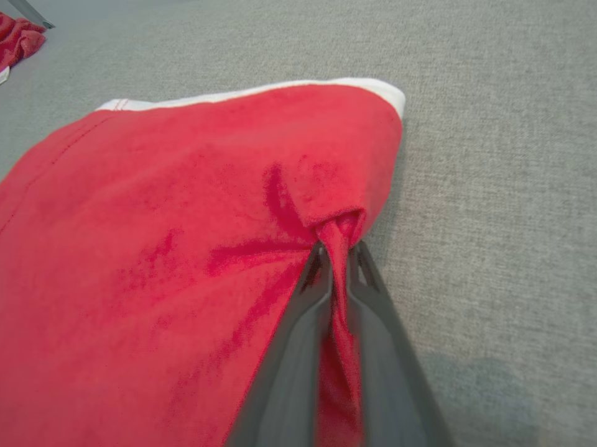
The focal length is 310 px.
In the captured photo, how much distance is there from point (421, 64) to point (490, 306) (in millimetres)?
127

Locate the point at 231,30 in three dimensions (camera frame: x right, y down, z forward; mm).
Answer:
(-50, -146, 233)

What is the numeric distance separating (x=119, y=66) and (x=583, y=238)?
321 millimetres

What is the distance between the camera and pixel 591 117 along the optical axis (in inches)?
4.47

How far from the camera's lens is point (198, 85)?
0.205m

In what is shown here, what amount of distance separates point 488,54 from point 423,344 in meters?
0.146

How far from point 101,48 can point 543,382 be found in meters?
0.390

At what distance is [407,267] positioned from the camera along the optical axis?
112 millimetres

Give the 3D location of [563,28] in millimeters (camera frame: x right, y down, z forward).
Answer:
(137, -102, 141)

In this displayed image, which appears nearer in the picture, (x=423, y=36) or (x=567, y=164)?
(x=567, y=164)

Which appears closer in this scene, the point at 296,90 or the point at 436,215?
the point at 436,215

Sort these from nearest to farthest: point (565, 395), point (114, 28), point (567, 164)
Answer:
point (565, 395) < point (567, 164) < point (114, 28)

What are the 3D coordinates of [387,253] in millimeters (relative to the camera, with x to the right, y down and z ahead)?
(34, 12, 116)

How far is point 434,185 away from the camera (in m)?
0.122

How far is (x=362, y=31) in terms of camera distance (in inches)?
7.29

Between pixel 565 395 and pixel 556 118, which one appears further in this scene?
pixel 556 118

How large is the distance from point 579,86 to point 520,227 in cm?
7.9

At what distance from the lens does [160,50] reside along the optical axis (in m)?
0.248

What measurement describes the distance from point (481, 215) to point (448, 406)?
0.068 m

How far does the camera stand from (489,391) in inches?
3.51

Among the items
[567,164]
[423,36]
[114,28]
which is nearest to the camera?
[567,164]

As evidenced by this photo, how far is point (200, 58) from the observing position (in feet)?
0.730

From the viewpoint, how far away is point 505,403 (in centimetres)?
8.7
